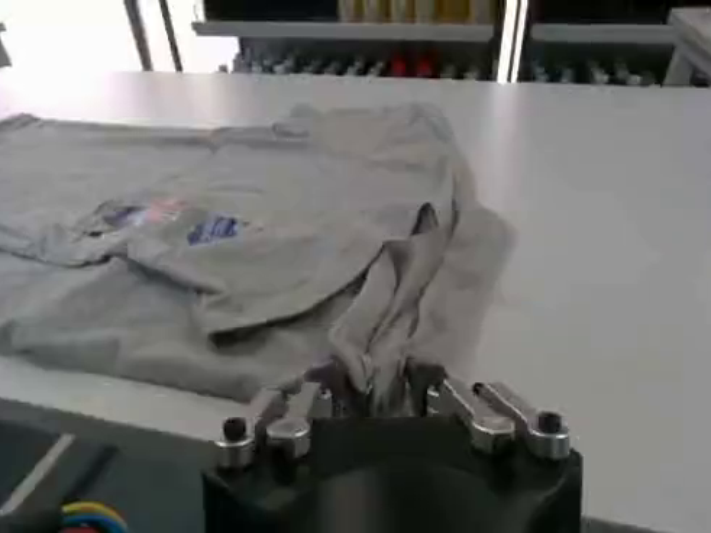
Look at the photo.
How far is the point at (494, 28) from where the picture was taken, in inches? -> Around 49.5 in.
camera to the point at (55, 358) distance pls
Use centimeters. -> About 27.9 cm from the camera.
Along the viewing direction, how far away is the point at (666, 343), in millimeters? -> It's 264 mm away.
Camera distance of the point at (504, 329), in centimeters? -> Maybe 27.9 cm.
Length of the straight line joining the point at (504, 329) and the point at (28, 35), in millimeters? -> They're about 2958 mm apart.
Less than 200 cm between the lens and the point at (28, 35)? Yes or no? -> No.
